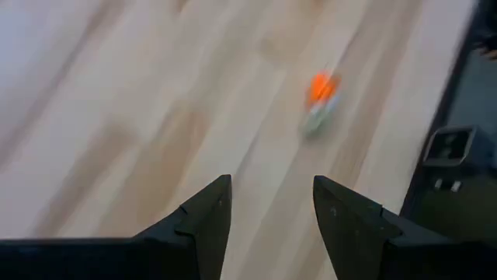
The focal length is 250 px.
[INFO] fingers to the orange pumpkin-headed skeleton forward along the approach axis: 17 centimeters
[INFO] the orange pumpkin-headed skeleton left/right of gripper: Right
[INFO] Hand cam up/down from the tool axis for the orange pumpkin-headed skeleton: Up
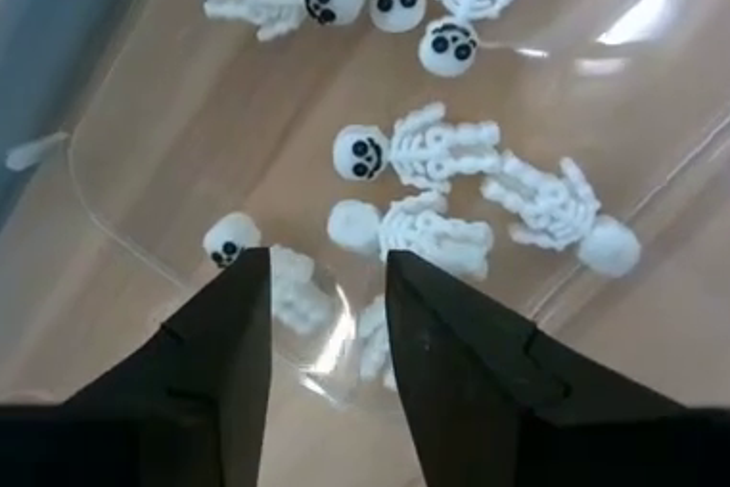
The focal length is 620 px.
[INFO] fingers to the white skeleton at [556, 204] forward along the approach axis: 3 centimeters
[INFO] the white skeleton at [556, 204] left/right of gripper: Right
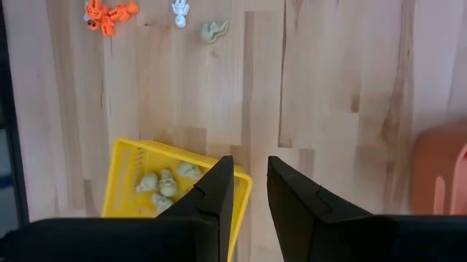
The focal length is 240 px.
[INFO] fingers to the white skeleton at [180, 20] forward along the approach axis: 20 centimeters
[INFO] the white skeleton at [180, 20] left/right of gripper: Left
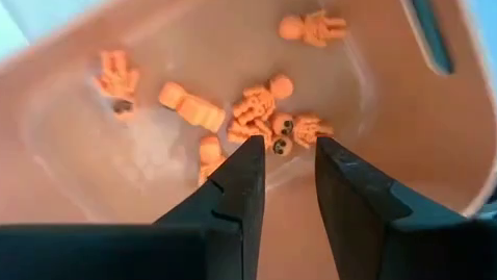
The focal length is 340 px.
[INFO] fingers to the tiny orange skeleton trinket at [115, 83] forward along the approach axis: 6 centimeters
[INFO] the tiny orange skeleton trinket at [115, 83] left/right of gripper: Left
